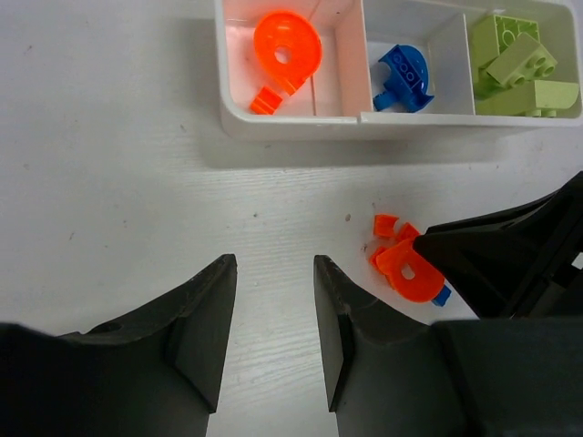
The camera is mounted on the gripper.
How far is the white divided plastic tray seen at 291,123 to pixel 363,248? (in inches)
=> My estimate is 4.7 in.
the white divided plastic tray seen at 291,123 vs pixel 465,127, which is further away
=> Pixel 465,127.
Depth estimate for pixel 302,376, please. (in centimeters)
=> Approximately 24.7 cm.
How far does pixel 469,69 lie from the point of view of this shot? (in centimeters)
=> Depth: 25.6 cm.
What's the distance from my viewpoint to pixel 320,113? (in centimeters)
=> 25.7 cm, roughly.
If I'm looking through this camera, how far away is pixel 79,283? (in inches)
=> Somewhere near 8.0 in.
